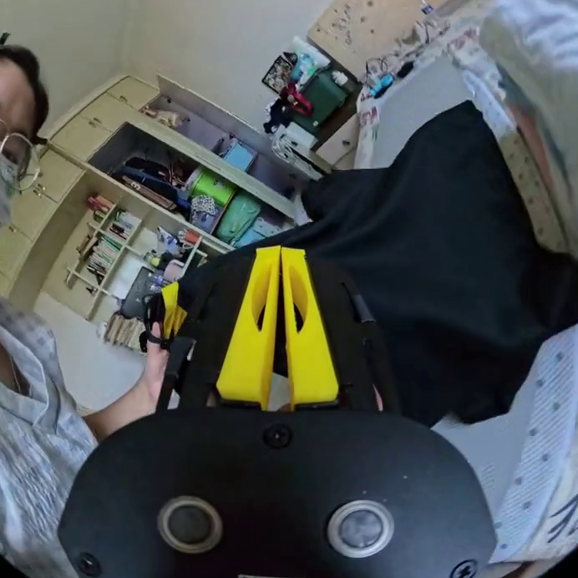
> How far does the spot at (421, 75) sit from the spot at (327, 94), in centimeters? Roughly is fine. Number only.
115
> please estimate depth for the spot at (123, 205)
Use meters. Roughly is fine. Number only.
2.61
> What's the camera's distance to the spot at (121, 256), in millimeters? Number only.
2708
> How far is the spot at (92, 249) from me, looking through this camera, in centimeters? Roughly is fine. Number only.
251
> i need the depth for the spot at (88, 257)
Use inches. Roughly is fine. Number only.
99
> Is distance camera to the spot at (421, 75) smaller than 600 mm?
nope
